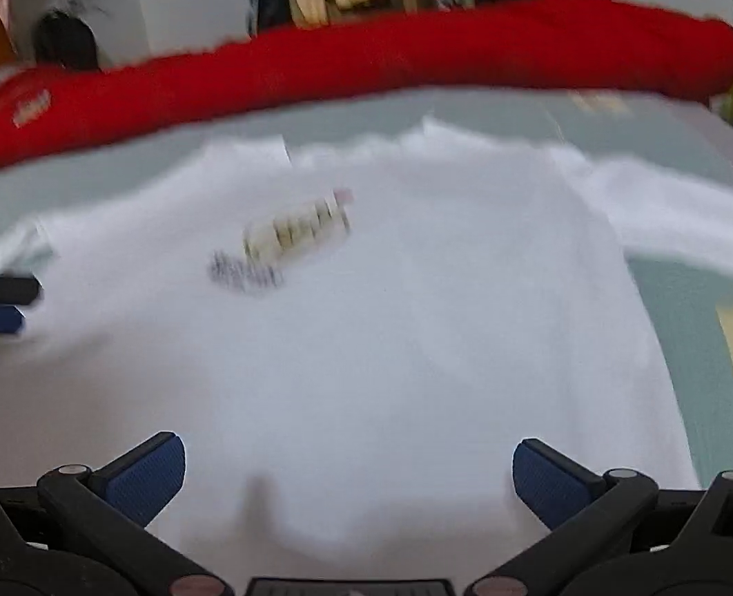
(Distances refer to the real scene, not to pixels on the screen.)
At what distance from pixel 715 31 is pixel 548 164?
564mm

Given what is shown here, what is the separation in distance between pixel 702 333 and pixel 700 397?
5.1 centimetres

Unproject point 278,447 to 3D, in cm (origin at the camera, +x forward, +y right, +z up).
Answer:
(22.1, -3.9, -6.6)

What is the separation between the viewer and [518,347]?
0.824ft

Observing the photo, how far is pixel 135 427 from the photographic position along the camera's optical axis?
0.771 ft

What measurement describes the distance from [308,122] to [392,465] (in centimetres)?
58.5

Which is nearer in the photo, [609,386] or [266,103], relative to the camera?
[609,386]

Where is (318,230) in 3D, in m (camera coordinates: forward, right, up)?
(0.370, -0.035, 0.049)

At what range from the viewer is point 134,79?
34.92 inches

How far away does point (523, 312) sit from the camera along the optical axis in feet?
0.893

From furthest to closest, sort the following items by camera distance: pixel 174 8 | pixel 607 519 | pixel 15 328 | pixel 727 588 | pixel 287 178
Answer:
1. pixel 174 8
2. pixel 287 178
3. pixel 15 328
4. pixel 607 519
5. pixel 727 588

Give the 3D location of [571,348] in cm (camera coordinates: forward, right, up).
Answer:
(24.6, 10.4, -2.5)

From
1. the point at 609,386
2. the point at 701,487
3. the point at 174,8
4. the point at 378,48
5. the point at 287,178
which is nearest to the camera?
the point at 701,487

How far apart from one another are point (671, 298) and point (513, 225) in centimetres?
12.1

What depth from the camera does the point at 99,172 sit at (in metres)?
0.695

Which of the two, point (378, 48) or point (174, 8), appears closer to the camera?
point (378, 48)

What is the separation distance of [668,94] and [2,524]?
2.998 feet

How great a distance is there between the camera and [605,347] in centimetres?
24.3

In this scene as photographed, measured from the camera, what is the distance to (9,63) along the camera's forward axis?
137.4 cm

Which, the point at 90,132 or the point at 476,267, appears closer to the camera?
the point at 476,267

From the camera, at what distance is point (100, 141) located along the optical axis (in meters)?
0.840

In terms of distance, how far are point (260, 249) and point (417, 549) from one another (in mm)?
243

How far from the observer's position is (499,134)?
551 millimetres
